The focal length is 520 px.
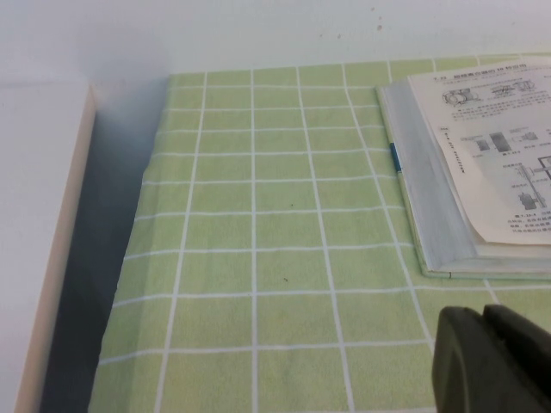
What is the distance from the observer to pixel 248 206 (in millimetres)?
395

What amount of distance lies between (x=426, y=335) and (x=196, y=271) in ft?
0.483

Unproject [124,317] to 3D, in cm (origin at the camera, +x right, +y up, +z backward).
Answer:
(-8.9, -6.2, -31.4)

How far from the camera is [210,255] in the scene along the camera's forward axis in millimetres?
353

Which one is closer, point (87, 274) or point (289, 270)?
point (289, 270)

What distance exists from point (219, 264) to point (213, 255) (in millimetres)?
10

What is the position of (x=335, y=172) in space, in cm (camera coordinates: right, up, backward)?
(5.1, 3.4, -42.8)

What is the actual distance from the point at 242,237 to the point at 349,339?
4.34 inches

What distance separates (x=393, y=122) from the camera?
485 millimetres

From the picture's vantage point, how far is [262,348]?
0.957 feet

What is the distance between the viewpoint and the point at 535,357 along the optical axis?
0.289ft

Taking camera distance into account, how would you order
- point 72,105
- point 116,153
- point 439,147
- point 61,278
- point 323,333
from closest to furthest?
point 323,333, point 61,278, point 439,147, point 72,105, point 116,153

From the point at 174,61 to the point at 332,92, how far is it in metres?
0.173

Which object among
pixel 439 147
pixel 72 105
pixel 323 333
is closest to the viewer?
pixel 323 333

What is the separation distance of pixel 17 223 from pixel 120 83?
0.778ft

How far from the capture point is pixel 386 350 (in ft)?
0.950

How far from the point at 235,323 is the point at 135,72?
1.178 feet

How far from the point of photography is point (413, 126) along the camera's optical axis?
0.467 m

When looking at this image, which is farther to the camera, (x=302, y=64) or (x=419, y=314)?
(x=302, y=64)

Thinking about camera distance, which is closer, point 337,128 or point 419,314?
point 419,314

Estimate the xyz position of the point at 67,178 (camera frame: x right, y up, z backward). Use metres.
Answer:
(-0.169, 0.029, -0.430)

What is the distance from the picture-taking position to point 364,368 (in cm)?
28.0

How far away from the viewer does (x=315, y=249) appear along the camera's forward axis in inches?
13.96
